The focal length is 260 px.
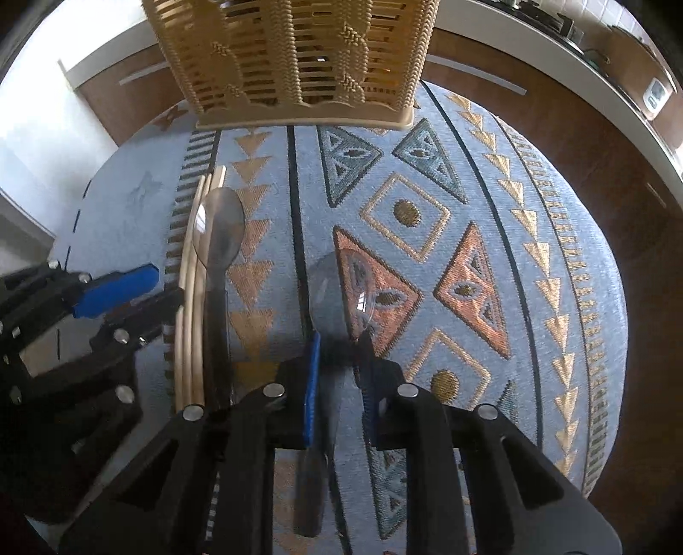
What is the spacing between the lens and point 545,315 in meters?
0.14

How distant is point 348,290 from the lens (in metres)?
0.14

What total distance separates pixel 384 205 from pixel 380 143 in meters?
0.06

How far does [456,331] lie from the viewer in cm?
13.3

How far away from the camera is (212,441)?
0.06 meters

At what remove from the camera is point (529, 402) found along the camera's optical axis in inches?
4.65

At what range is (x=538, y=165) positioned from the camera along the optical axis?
17.6 cm

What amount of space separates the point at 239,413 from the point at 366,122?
0.651ft

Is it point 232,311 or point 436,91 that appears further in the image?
point 436,91

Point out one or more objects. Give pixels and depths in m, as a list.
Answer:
- blue patterned cloth (427, 179): 0.164 m

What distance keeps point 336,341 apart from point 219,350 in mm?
64

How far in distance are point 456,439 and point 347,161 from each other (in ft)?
0.55

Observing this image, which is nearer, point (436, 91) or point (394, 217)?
point (394, 217)

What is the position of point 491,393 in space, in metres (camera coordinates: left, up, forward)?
(-0.086, -0.066, 0.121)

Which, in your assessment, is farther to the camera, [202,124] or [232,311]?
[202,124]

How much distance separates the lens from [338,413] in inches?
4.72

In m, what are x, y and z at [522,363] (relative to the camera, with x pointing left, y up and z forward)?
(-0.111, -0.052, 0.126)

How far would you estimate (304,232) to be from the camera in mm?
150
